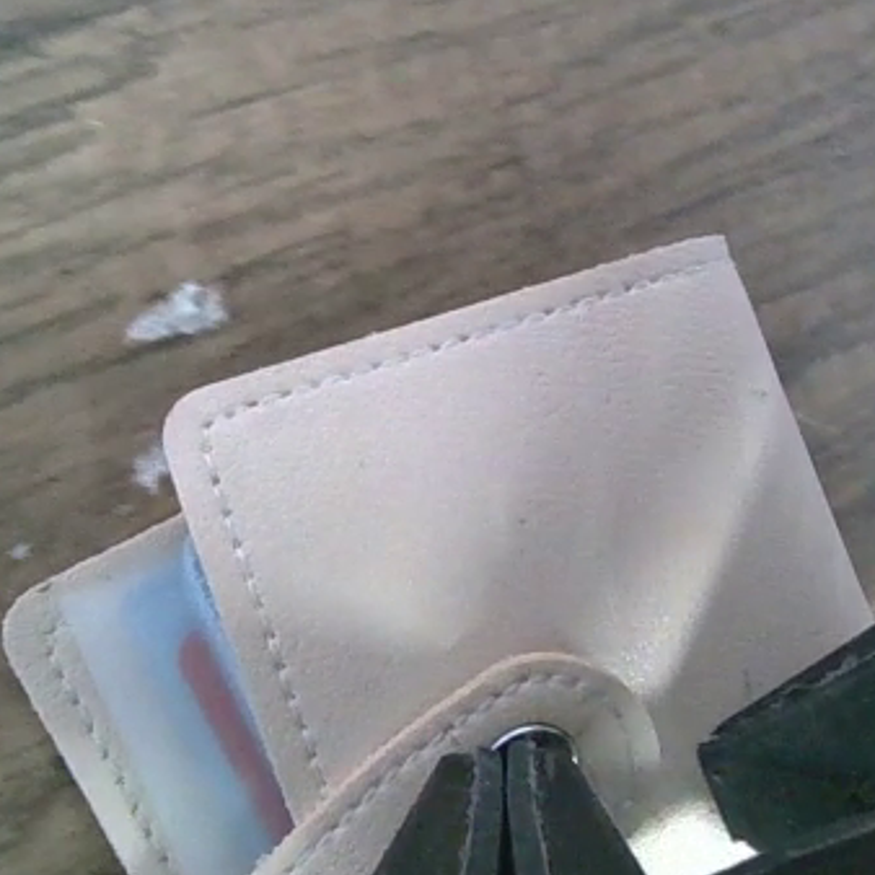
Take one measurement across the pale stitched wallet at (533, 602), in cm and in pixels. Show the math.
Actual span: about 8.3 cm
Edge pixels: (74, 771), (822, 496)
Apparent span = sqrt((822 - 74)^2 + (771 - 496)^2) = 797 px
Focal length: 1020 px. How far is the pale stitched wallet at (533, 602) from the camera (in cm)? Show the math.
Depth = focal length * actual span / apparent span = 1020 * 8.3 / 797 = 10.6 cm
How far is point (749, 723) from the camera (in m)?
0.10
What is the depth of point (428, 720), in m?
0.09
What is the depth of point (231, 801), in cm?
9.8
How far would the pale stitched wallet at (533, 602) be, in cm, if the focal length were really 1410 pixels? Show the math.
Depth = focal length * actual span / apparent span = 1410 * 8.3 / 797 = 14.7 cm
